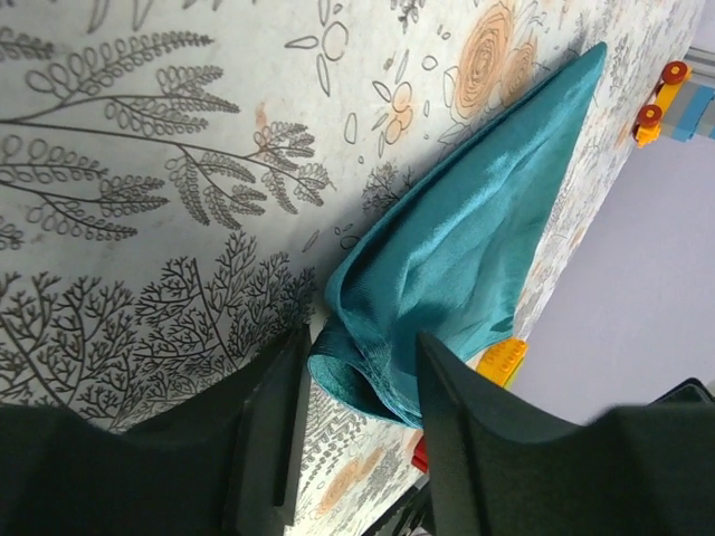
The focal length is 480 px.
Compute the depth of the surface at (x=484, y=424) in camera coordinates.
~71 mm.
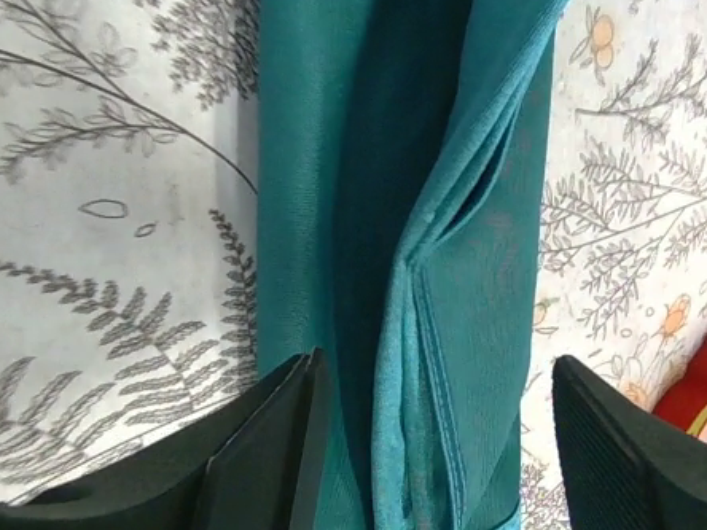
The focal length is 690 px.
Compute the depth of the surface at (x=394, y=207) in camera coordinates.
~174 mm.
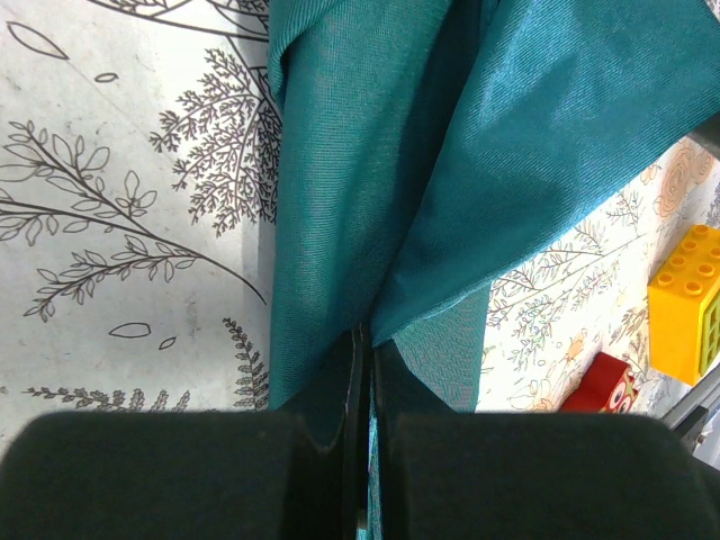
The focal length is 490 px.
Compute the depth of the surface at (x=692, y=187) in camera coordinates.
~299 mm.
